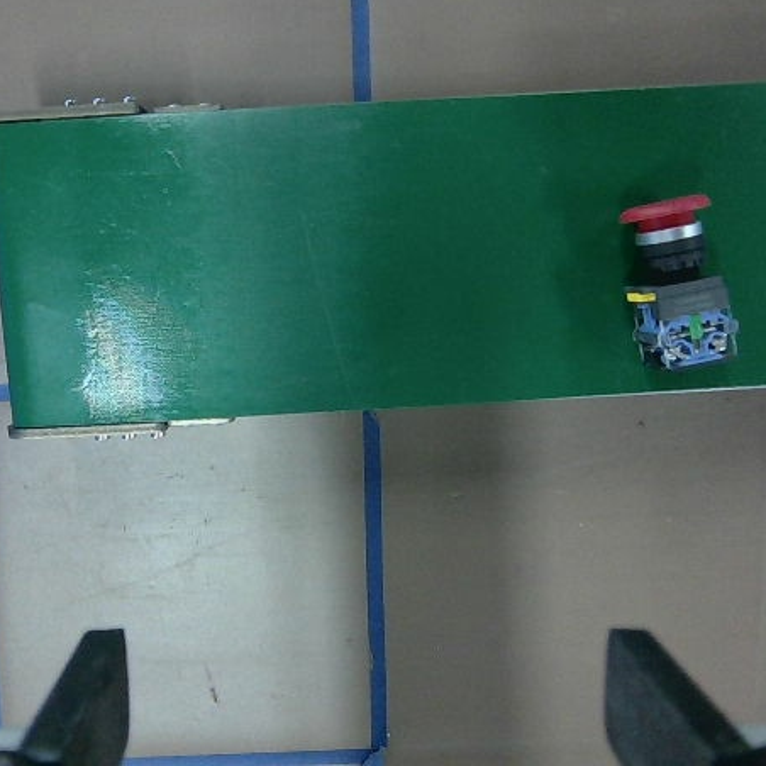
As far as I can tell, the red-capped button at [673, 283] is thirty-seven centimetres from the camera.
To aim the arm at the red-capped button at [673, 283], jog it sixteen centimetres right and seven centimetres up.
